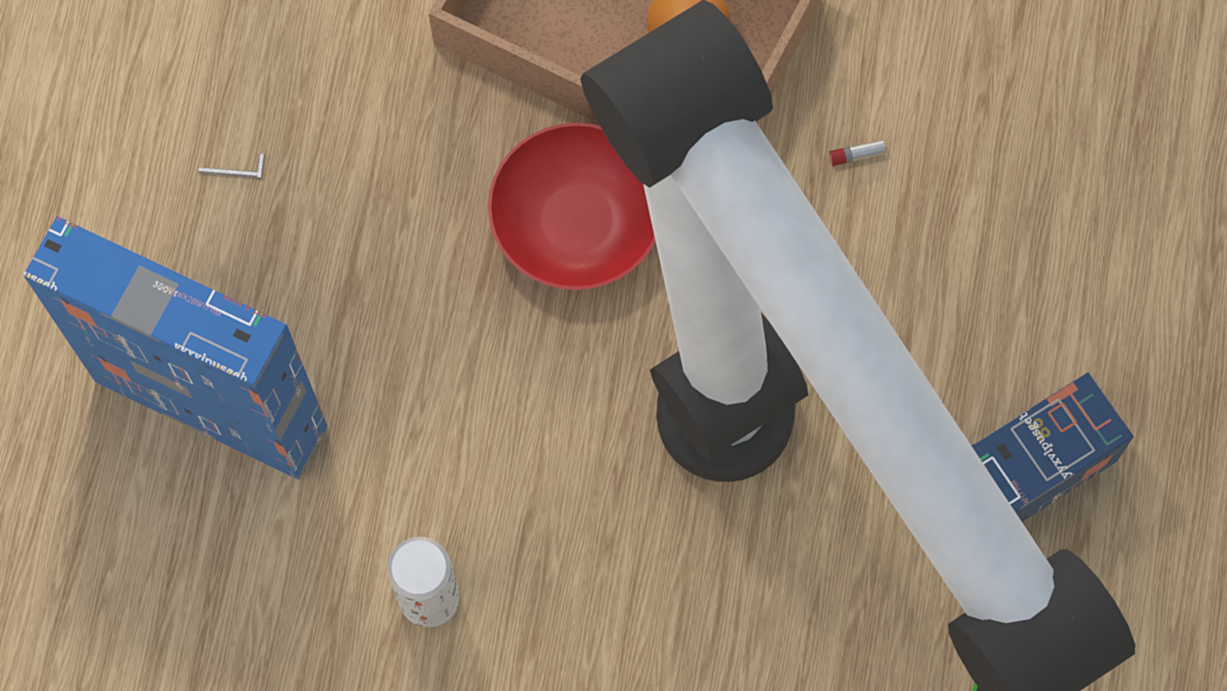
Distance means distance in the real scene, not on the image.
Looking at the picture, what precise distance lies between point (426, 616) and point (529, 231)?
0.374 m

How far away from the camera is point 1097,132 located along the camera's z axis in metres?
2.652

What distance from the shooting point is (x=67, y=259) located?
228.7 cm

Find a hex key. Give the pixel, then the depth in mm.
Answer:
[237, 173], 2641 mm

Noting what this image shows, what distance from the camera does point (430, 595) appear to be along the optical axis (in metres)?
2.405

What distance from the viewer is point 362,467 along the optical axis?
2570mm

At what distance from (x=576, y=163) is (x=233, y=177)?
0.312m

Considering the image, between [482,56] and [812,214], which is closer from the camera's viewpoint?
[812,214]

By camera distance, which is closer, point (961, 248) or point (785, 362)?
point (785, 362)

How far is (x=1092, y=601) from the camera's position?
6.823ft

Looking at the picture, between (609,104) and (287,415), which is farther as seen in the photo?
(287,415)

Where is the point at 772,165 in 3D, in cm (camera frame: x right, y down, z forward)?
(11.1, -12.5, 202.2)

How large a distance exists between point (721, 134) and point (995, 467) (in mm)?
584

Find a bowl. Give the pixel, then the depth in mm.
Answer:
[570,209], 2631 mm

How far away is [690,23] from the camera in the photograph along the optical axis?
2.006 m

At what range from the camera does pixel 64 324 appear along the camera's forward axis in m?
2.397

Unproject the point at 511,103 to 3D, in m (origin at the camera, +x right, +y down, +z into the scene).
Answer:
(-0.094, -0.221, 2.663)

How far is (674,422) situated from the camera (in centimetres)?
254.3

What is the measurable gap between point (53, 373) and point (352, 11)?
0.432 meters
